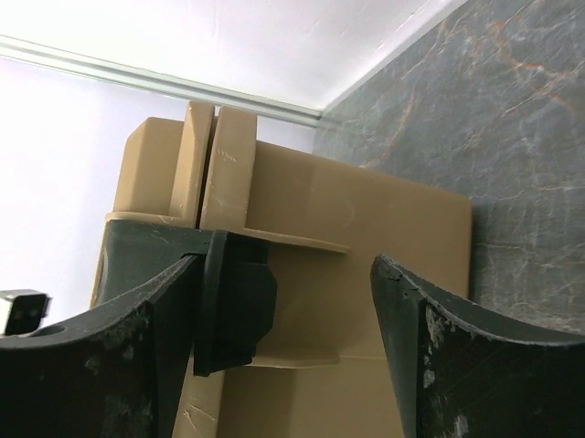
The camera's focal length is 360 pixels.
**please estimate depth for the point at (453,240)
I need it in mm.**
219mm.

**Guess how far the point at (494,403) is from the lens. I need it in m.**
0.065m.

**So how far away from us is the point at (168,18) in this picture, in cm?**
45.9cm.

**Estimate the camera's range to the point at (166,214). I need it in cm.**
17.0cm.

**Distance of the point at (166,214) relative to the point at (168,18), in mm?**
400mm.

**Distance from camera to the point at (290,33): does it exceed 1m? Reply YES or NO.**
NO.

